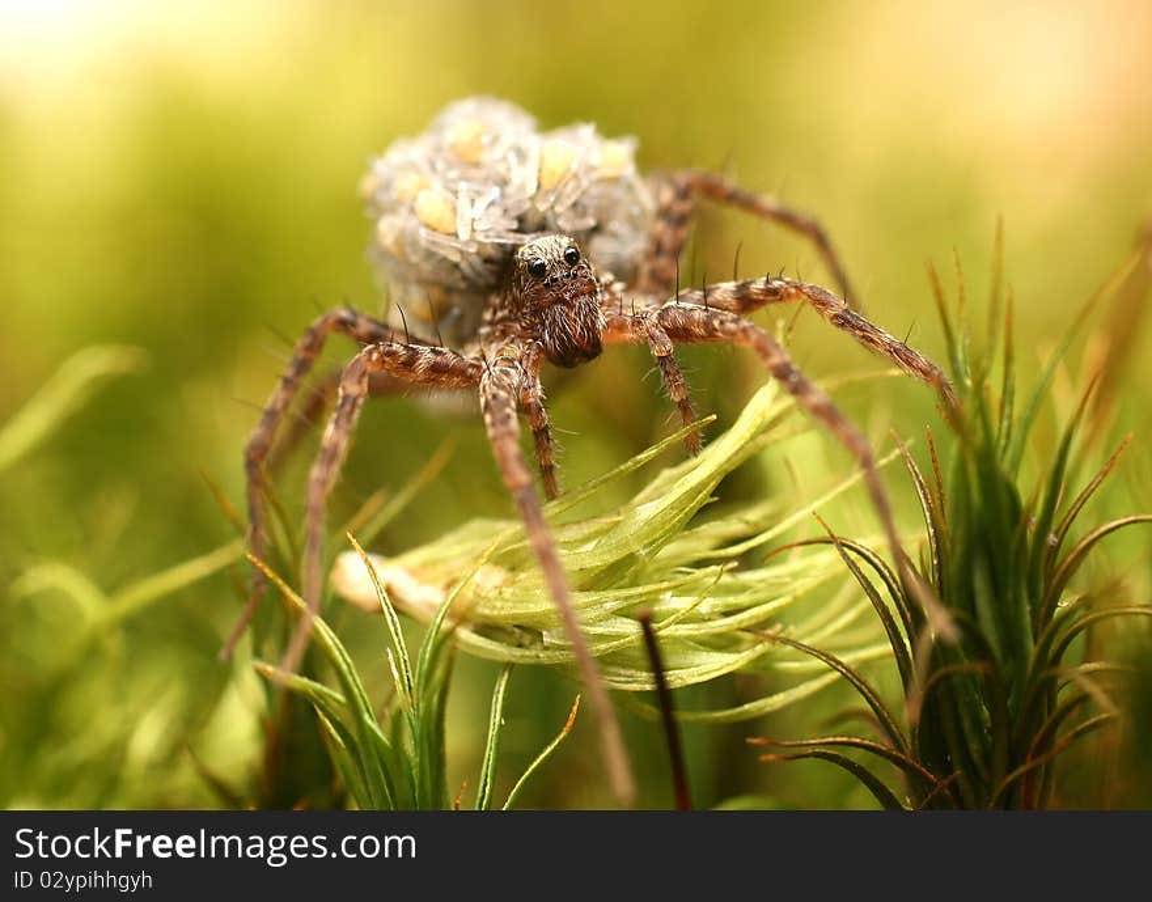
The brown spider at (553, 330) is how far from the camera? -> That's 1.8 in.
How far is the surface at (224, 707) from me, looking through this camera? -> Roughly 1.8 in.
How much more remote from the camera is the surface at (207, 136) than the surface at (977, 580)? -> The surface at (207, 136) sits 1.0 in further back.
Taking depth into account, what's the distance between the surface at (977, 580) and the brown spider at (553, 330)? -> Roughly 0.6 in in a straight line.
